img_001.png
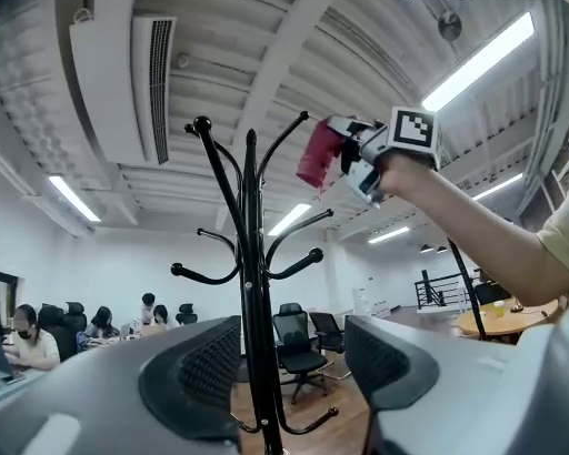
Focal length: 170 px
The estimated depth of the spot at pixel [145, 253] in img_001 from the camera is 258.0 centimeters.
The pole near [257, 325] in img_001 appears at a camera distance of 23.1 centimeters.
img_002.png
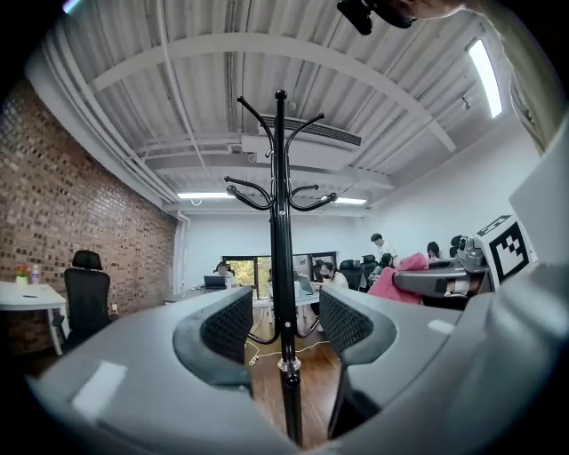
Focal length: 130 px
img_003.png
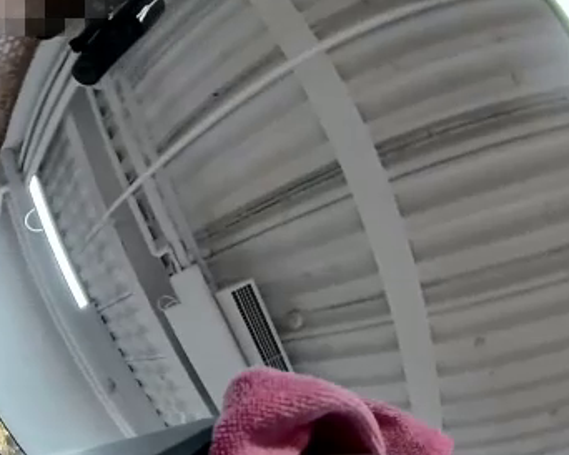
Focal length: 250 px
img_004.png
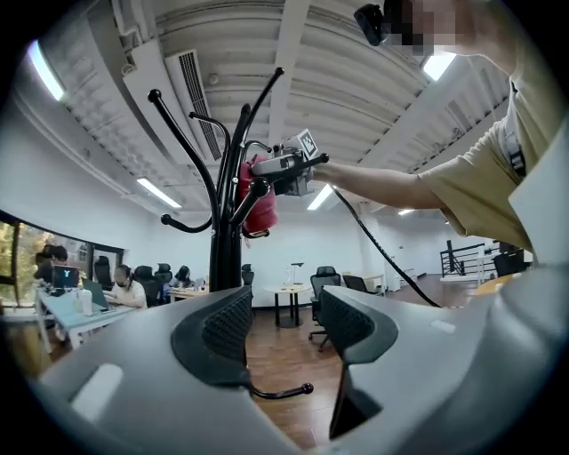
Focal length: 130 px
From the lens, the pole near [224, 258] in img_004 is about 18.8 centimeters away.
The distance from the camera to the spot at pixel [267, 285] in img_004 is 301.0 centimeters.
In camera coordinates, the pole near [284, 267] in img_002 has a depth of 27.1 centimeters.
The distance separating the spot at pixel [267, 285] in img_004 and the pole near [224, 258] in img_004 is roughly 318.0 centimeters.
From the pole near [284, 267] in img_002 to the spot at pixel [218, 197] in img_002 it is 234.4 centimeters.
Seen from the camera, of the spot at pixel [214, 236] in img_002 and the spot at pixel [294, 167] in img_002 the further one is the spot at pixel [214, 236] in img_002.
